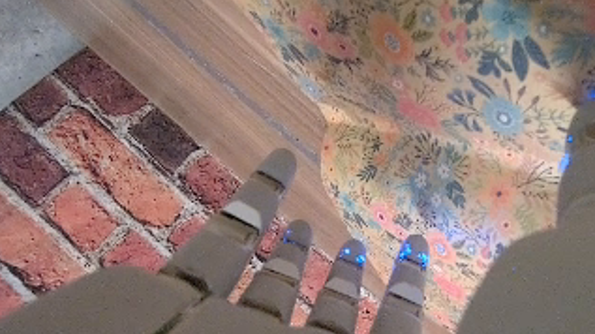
depth of point (228, 175) ... 626 millimetres
point (137, 196) z-depth ... 607 millimetres
point (196, 113) depth (from camera) ... 523 millimetres
camera depth of point (0, 109) ... 646 millimetres
